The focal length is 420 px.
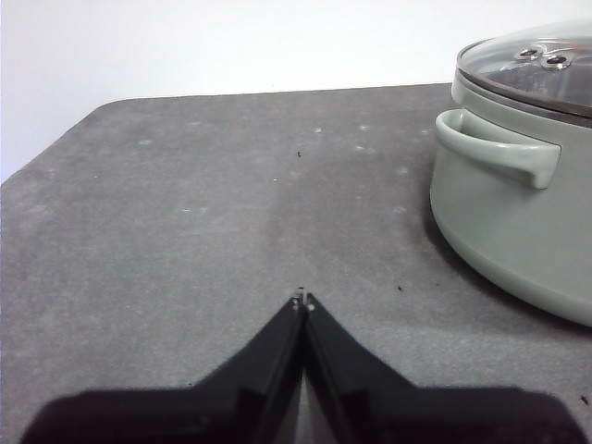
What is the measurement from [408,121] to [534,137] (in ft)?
1.26

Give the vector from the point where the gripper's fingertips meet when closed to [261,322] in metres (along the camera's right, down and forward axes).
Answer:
(-0.028, 0.042, 0.157)

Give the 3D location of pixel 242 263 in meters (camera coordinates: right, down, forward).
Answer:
(-0.049, 0.034, 0.346)

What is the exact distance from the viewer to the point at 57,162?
0.55 metres

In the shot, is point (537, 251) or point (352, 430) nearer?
point (352, 430)

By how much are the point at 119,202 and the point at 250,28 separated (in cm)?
41.8

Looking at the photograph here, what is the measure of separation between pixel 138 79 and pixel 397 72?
0.46 meters

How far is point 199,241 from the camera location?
0.37m

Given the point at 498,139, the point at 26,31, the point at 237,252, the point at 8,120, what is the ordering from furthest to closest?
the point at 8,120
the point at 26,31
the point at 237,252
the point at 498,139

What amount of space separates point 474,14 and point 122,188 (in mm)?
627

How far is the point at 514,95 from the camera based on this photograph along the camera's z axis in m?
0.23

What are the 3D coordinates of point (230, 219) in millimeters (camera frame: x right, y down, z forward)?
(-69, -3, 404)

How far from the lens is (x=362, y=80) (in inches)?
30.22

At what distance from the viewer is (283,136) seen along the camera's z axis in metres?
0.58

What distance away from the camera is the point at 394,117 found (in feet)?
2.01

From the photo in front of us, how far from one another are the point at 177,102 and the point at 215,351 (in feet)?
1.90

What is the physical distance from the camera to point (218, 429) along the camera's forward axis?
52 mm

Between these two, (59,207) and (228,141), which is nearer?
(59,207)

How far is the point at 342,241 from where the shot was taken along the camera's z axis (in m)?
0.36

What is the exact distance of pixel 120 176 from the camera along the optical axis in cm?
49.9

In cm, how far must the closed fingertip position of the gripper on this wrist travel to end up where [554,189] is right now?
16.8

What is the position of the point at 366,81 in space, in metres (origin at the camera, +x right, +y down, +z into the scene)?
(0.117, -0.257, 0.769)

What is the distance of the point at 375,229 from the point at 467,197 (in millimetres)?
108

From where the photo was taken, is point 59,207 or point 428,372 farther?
point 59,207

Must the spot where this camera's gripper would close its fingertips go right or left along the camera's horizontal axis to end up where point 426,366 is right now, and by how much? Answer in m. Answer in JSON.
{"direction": "right", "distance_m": 0.074}

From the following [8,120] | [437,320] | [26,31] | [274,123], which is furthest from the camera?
[8,120]

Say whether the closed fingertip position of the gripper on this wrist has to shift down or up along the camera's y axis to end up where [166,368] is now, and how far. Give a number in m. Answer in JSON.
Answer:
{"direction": "down", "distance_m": 0.064}
